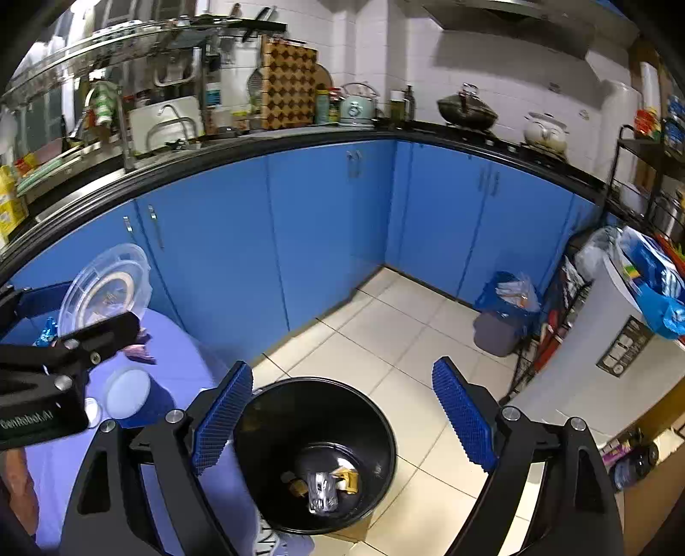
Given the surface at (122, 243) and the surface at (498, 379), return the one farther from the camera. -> The surface at (498, 379).
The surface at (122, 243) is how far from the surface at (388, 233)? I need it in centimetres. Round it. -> ~121 centimetres.
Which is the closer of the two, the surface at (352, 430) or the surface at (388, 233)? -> The surface at (352, 430).
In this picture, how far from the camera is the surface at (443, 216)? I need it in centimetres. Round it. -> ~110 centimetres.
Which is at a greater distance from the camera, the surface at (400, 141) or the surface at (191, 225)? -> The surface at (400, 141).
